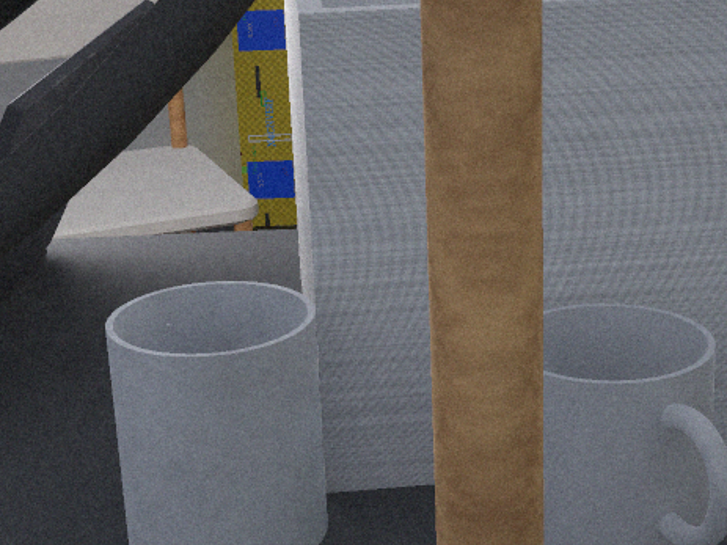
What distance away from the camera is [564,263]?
2.140ft

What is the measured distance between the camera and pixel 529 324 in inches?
10.26

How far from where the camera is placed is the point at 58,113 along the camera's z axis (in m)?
0.256

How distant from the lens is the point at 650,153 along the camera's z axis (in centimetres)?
63.9

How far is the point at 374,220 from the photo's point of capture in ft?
2.096

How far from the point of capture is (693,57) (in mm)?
626

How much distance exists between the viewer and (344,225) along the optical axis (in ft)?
2.095

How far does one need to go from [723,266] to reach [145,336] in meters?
0.259

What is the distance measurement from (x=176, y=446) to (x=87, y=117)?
0.355m

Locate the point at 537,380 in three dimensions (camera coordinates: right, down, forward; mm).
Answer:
(32, 20, 266)

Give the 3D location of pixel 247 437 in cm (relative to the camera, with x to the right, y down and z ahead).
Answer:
(-4.6, 6.6, 59.3)

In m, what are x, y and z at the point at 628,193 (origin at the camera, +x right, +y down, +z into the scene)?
(0.116, -0.034, 0.644)

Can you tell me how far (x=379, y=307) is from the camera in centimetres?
65.2

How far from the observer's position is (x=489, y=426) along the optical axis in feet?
0.866
